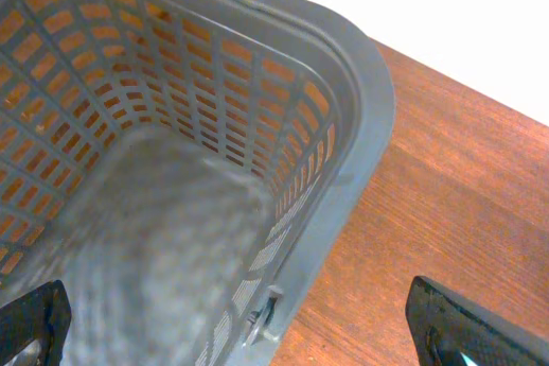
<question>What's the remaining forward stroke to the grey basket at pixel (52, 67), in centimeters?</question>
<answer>About 27.9 centimeters along the axis.</answer>
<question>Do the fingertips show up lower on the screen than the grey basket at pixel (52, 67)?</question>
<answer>Yes.</answer>
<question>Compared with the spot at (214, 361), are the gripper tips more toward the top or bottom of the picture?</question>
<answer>The gripper tips are closer to the top edge than the spot at (214, 361).</answer>
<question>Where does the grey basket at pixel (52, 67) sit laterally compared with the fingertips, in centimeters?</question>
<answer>Maybe 18.7 centimeters left.</answer>
